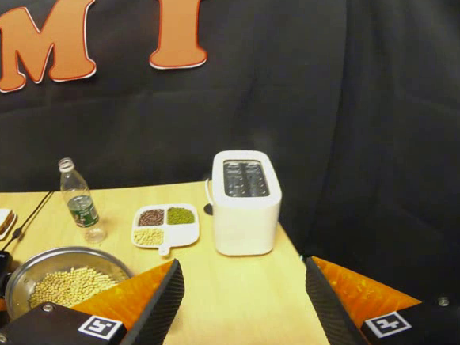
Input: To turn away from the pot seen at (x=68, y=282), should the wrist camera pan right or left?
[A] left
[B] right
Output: [B] right
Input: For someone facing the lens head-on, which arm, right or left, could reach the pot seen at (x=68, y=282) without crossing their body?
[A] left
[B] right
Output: [B] right
